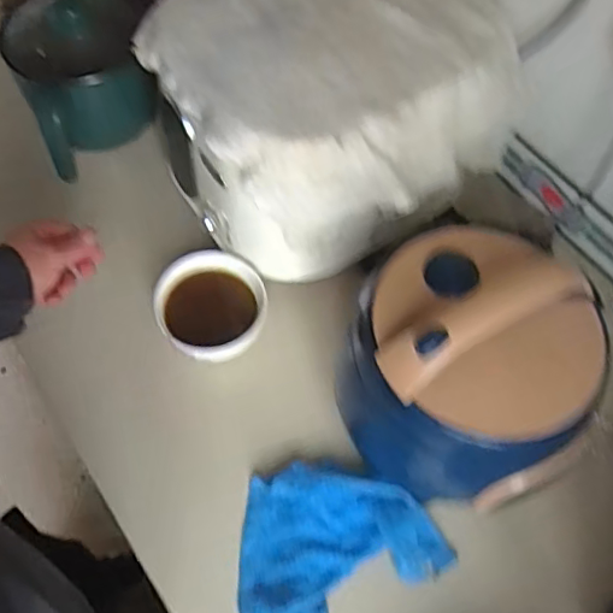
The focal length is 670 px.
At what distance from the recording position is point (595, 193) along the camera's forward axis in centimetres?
66.3

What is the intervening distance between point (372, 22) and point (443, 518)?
45.7 cm

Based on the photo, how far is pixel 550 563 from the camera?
24.13 inches

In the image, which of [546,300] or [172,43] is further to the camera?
[172,43]

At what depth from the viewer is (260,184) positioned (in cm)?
57.6

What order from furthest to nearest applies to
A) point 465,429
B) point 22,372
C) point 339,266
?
point 22,372
point 339,266
point 465,429

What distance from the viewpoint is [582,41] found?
0.62m

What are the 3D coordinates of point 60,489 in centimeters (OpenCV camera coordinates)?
(-50.0, 37.2, 135.8)

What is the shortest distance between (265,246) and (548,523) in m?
0.38

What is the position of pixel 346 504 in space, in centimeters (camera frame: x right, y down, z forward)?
(3.6, 17.9, 61.0)

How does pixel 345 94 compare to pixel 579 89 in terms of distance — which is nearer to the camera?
pixel 345 94

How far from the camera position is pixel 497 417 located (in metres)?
0.48

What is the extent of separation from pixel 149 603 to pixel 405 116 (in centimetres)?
110.4

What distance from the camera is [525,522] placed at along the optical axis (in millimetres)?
626

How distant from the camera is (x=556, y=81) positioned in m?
0.67

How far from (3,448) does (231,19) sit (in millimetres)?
1090

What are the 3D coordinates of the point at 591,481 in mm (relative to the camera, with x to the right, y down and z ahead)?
(274, 167, 649)

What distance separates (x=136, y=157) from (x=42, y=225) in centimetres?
20.1

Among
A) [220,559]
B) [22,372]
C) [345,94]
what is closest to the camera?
[345,94]

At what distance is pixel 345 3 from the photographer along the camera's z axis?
24.36 inches

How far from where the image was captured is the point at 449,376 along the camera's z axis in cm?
47.4

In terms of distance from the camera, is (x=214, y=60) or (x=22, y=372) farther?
(x=22, y=372)

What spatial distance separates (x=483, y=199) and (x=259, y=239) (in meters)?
0.30
